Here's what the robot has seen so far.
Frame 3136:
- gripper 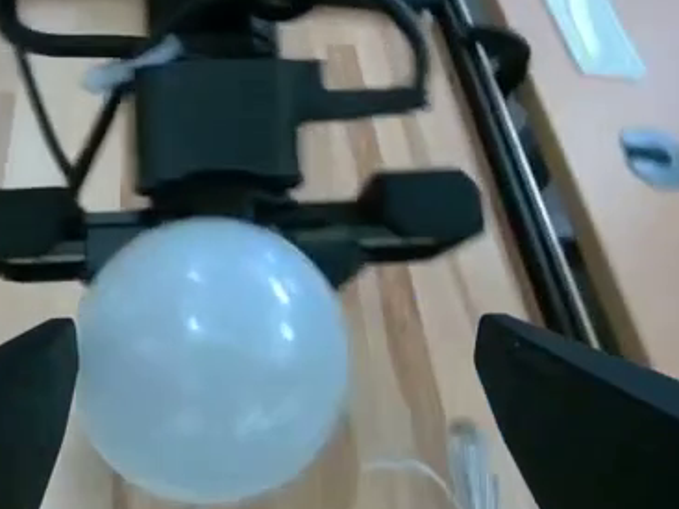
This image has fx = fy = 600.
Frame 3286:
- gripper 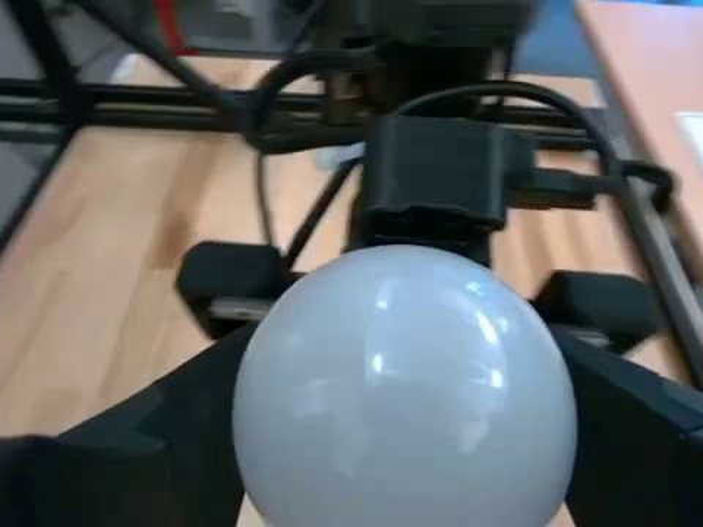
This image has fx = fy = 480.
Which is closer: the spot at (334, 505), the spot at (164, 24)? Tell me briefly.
The closer one is the spot at (334, 505).

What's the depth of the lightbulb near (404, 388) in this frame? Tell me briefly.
It's 6.9 centimeters away.

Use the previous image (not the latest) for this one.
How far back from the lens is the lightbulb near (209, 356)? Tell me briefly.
That's 12.2 centimeters.

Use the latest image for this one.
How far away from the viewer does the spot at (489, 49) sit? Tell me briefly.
Maybe 18.1 centimeters.

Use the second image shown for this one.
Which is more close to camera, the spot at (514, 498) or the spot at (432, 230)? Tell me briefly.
It looks like the spot at (514, 498) is nearer.

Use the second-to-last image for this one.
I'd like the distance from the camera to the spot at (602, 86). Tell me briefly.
The spot at (602, 86) sits about 71.2 centimeters away.

